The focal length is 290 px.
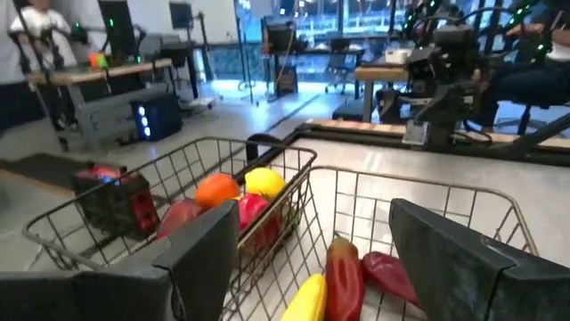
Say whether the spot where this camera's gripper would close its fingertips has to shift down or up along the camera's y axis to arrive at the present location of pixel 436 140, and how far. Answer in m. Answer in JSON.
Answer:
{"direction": "up", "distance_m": 0.074}

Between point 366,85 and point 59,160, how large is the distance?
10.602 feet

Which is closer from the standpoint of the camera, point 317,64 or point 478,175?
point 478,175

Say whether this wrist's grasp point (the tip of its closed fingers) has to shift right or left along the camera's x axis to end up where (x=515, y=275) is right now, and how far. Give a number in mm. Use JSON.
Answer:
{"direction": "right", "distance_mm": 33}

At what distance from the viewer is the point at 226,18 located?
495.7 centimetres

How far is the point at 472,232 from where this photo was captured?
0.249 feet

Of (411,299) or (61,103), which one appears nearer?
(411,299)

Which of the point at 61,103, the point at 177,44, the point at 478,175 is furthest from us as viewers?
the point at 177,44

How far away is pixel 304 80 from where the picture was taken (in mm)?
5086

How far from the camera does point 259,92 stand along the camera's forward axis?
5253 mm

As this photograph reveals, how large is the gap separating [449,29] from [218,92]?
521.0 centimetres

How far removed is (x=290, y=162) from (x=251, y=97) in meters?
4.389

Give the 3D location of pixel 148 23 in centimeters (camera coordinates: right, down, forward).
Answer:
(-225.0, -224.7, 460.2)

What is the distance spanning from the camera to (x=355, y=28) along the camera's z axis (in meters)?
4.414

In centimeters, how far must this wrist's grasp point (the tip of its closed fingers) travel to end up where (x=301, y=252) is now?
32.3

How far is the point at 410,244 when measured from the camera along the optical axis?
90mm

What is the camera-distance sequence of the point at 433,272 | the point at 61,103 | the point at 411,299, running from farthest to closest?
the point at 61,103, the point at 411,299, the point at 433,272

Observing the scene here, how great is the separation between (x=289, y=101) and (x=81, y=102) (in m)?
2.813

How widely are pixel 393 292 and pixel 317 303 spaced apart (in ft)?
0.294

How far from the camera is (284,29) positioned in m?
4.304

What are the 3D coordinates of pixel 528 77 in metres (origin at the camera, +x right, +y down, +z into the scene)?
(1.659, -0.593, 1.965)

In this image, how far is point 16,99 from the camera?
12.524 ft

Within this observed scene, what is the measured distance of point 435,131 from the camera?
68.8cm

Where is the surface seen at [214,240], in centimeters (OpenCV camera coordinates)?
(-2.0, 2.1, 7.9)

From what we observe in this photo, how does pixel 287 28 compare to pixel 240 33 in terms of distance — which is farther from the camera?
pixel 240 33

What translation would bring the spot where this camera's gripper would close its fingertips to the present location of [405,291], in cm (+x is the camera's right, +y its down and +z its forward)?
(11.7, 11.9, 19.9)

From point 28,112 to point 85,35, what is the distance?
5.613 feet
